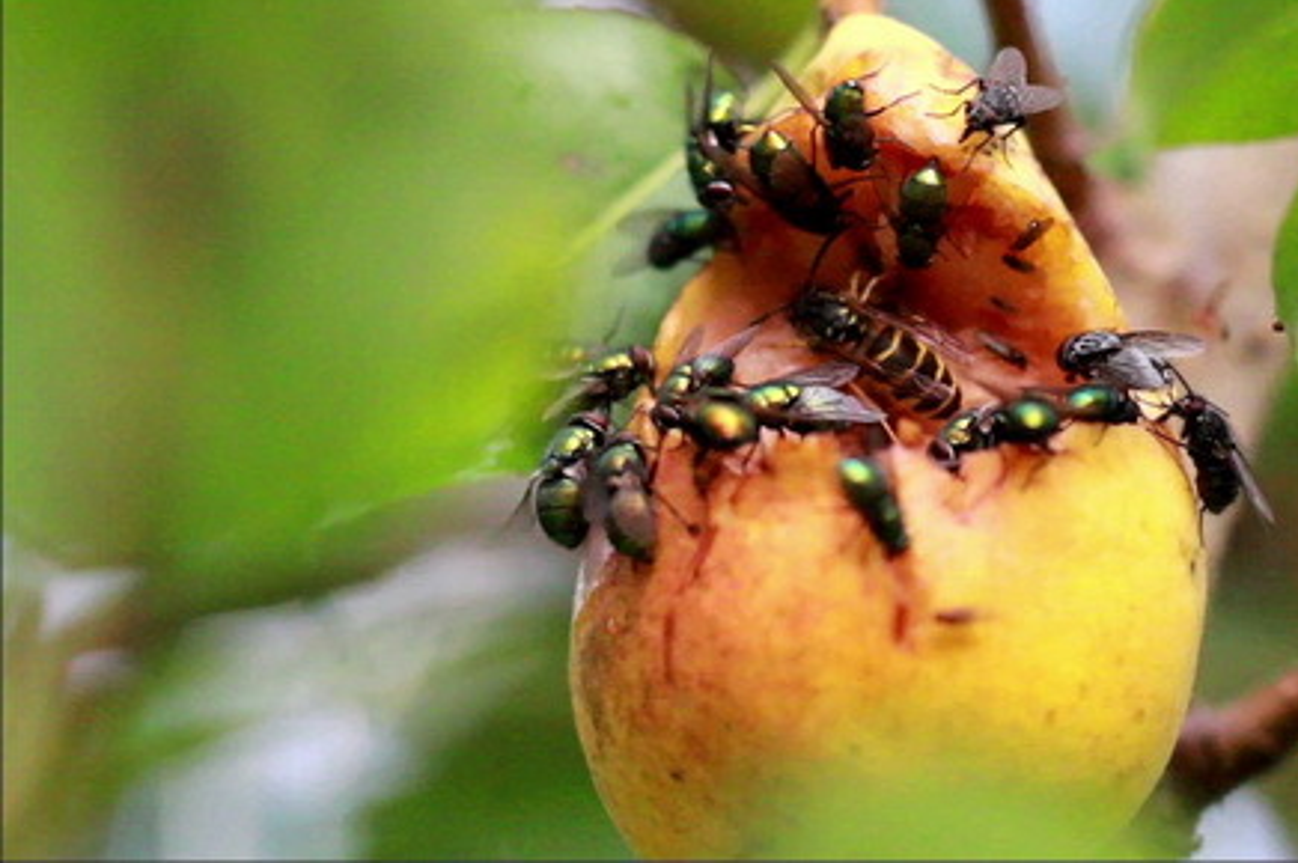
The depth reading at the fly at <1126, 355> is 25cm.
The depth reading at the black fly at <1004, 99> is 26cm.
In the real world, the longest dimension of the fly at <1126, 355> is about 1cm.
